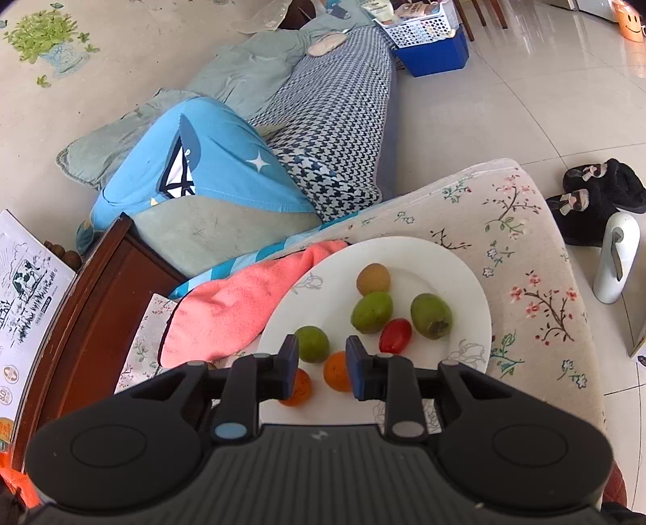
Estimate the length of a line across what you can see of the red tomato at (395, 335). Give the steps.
Actual size ~ 2.2 cm
Edge pixels: (380, 334), (411, 337)
Size in the image = sqrt((411 - 380)**2 + (337 - 334)**2) = 31 px
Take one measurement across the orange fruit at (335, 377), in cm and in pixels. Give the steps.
Actual size ~ 2.8 cm
Edge pixels: (332, 353), (338, 392)
Size in the image = sqrt((338 - 332)**2 + (392 - 353)**2) = 39 px
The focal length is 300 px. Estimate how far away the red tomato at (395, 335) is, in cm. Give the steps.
Depth = focal length * actual size / size in the image = 300 * 2.2 / 31 = 21.3 cm
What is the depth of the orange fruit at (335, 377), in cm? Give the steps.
Depth = focal length * actual size / size in the image = 300 * 2.8 / 39 = 21.5 cm
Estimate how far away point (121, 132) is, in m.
0.692
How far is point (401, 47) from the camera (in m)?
1.209
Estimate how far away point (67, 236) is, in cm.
62.8
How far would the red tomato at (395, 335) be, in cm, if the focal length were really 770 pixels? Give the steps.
Depth = focal length * actual size / size in the image = 770 * 2.2 / 31 = 54.6 cm
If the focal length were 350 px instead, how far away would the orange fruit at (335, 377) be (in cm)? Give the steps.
Depth = focal length * actual size / size in the image = 350 * 2.8 / 39 = 25.1 cm
